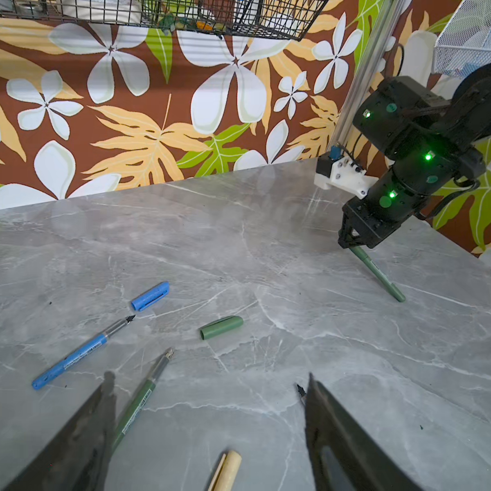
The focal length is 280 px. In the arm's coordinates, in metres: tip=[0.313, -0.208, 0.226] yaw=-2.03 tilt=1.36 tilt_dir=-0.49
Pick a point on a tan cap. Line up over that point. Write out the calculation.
Tan cap: at (228, 467)
Spot straight below the gripper: below the picture
Gap right in the picture ≈ 0.042 m
Gap up in the picture ≈ 0.032 m
Picture right, in the arm's axes = (cos(yaw), sin(yaw)) = (cos(-2.03), sin(-2.03)) = (-0.443, -0.896)
Picture up, in the arm's axes = (-sin(yaw), cos(yaw)) = (0.896, -0.443)
Move = gap right × picture right + gap up × picture up = 0.042 × (-0.443, -0.896) + 0.032 × (0.896, -0.443) = (0.010, -0.052) m
Goal = tip + move = (0.313, -0.208) + (0.010, -0.052) = (0.323, -0.260) m
Distance to move = √(0.010² + (-0.052)²) = 0.053 m
Lined up before the move (within 0.02 m)? 0.053 ≥ 0.02, so no
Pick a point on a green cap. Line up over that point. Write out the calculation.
Green cap: at (222, 328)
Spot straight below the gripper: below the picture
Gap right in the picture ≈ 0.041 m
Gap up in the picture ≈ 0.168 m
Picture right, in the arm's axes = (cos(yaw), sin(yaw)) = (cos(-2.03), sin(-2.03)) = (-0.443, -0.896)
Picture up, in the arm's axes = (-sin(yaw), cos(yaw)) = (0.896, -0.443)
Move = gap right × picture right + gap up × picture up = 0.041 × (-0.443, -0.896) + 0.168 × (0.896, -0.443) = (0.132, -0.111) m
Goal = tip + move = (0.313, -0.208) + (0.132, -0.111) = (0.445, -0.319) m
Distance to move = √(0.132² + (-0.111)²) = 0.172 m
Lined up before the move (within 0.02 m)? 0.172 ≥ 0.02, so no
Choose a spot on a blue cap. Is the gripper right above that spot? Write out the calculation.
Blue cap: at (151, 295)
Spot straight below the gripper: below the picture
Gap right in the picture ≈ -0.055 m
Gap up in the picture ≈ 0.207 m
Picture right, in the arm's axes = (cos(yaw), sin(yaw)) = (cos(-2.03), sin(-2.03)) = (-0.443, -0.896)
Picture up, in the arm's axes = (-sin(yaw), cos(yaw)) = (0.896, -0.443)
Move = gap right × picture right + gap up × picture up = -0.055 × (-0.443, -0.896) + 0.207 × (0.896, -0.443) = (0.210, -0.042) m
Goal = tip + move = (0.313, -0.208) + (0.210, -0.042) = (0.523, -0.250) m
Distance to move = √(0.210² + (-0.042)²) = 0.214 m
Lined up (within 0.02 m)? 0.214 ≥ 0.02, so no
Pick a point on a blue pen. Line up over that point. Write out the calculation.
Blue pen: at (83, 354)
Spot straight below the gripper: below the picture
Gap right in the picture ≈ -0.118 m
Gap up in the picture ≈ 0.126 m
Picture right, in the arm's axes = (cos(yaw), sin(yaw)) = (cos(-2.03), sin(-2.03)) = (-0.443, -0.896)
Picture up, in the arm's axes = (-sin(yaw), cos(yaw)) = (0.896, -0.443)
Move = gap right × picture right + gap up × picture up = -0.118 × (-0.443, -0.896) + 0.126 × (0.896, -0.443) = (0.165, 0.050) m
Goal = tip + move = (0.313, -0.208) + (0.165, 0.050) = (0.478, -0.158) m
Distance to move = √(0.165² + 0.050²) = 0.172 m
Lined up before the move (within 0.02 m)? 0.172 ≥ 0.02, so no
